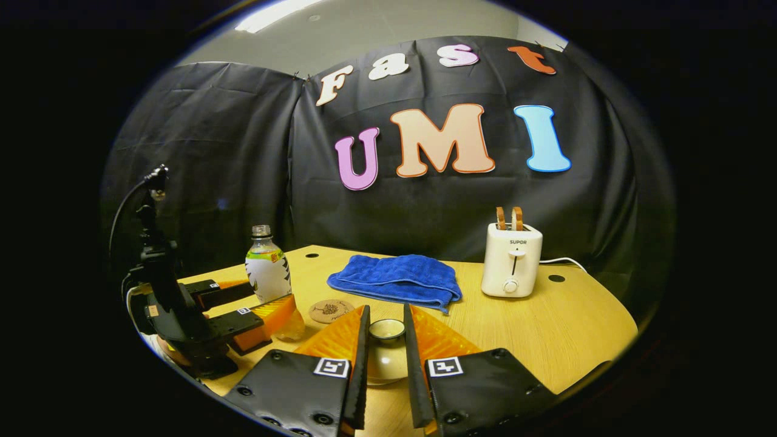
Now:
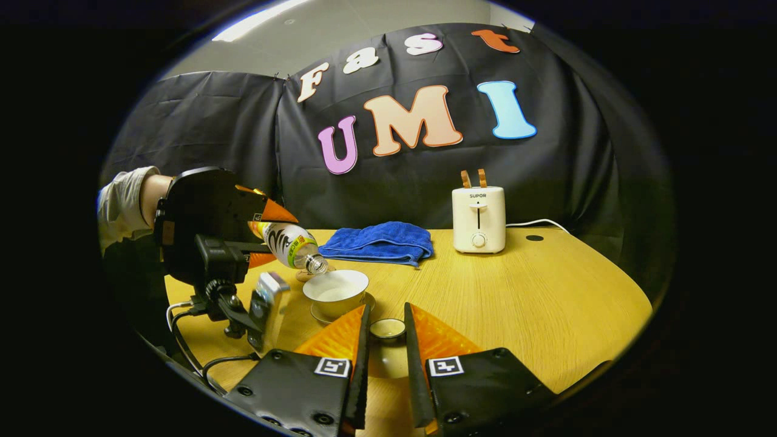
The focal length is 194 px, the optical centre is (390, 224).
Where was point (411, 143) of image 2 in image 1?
[440, 166]
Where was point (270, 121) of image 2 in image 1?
[285, 123]
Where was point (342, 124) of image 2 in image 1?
[363, 135]
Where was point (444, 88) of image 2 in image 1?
[480, 108]
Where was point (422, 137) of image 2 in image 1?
[451, 161]
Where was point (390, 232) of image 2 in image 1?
[414, 269]
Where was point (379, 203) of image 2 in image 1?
[396, 227]
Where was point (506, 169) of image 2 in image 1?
[537, 205]
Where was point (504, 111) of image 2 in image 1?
[540, 141]
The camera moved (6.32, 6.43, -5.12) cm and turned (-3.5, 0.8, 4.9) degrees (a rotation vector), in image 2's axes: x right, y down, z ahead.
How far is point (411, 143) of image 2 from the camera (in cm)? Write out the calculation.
Match in image 1: (440, 166)
Lens distortion: too large to triangulate
Estimated depth ≈ 68.7 cm
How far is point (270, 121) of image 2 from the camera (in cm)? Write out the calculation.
Match in image 1: (285, 123)
Lens distortion: too large to triangulate
Estimated depth ≈ 99.4 cm
